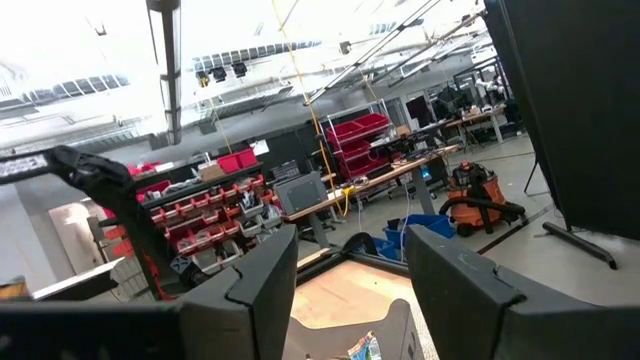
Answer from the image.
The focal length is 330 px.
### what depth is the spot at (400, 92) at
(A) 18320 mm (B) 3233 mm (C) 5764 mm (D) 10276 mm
(C)

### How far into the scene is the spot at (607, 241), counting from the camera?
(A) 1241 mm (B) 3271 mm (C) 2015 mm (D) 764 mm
(C)

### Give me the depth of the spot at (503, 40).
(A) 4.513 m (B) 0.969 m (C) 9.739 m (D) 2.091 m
(D)

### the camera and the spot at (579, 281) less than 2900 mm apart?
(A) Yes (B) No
(A)

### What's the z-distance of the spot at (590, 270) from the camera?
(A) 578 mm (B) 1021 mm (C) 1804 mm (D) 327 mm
(C)

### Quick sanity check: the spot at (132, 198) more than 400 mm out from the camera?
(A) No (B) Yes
(B)

